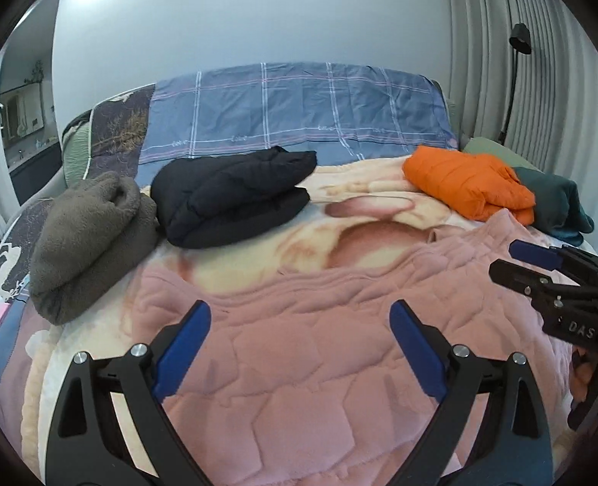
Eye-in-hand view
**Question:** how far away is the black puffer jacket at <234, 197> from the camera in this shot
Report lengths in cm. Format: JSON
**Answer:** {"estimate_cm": 30.3}

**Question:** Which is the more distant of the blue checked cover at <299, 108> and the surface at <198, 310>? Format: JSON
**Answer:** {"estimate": "blue checked cover at <299, 108>"}

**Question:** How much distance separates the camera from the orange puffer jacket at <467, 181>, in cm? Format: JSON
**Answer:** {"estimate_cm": 34.3}

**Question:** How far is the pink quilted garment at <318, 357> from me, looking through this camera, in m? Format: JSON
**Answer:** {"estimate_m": 0.165}

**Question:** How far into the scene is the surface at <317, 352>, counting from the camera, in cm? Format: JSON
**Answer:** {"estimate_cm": 16.8}

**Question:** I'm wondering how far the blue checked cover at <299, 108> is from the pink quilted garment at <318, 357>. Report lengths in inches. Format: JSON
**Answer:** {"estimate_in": 39.3}

